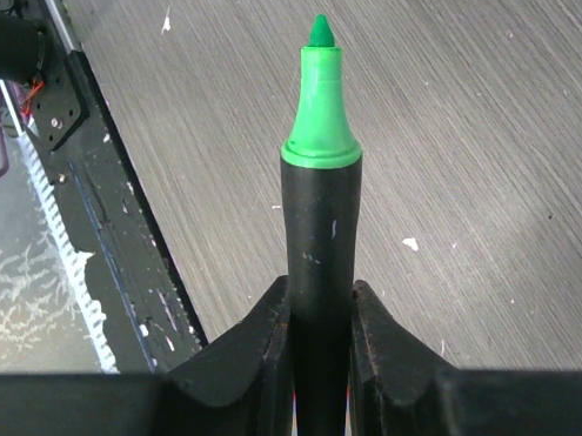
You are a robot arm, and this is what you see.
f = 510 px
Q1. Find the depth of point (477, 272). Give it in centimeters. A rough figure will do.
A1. 29 centimeters

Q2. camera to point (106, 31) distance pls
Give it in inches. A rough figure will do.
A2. 19 inches

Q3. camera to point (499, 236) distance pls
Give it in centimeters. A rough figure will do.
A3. 28 centimeters

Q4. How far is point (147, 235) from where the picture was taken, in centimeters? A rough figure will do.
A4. 45 centimeters

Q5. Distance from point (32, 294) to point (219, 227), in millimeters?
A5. 275 millimeters

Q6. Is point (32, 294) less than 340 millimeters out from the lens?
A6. no

